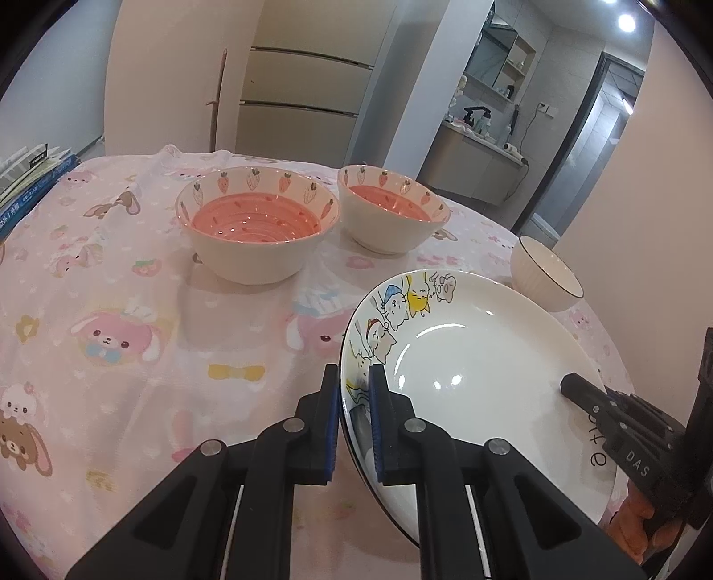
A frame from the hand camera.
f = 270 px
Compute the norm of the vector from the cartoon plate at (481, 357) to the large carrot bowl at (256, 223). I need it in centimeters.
22.2 cm or so.
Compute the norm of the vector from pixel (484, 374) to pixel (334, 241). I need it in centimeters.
18.5 cm or so.
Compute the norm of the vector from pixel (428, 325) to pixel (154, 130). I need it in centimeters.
175.6 cm or so.
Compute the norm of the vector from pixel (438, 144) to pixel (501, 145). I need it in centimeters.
80.9 cm or so.
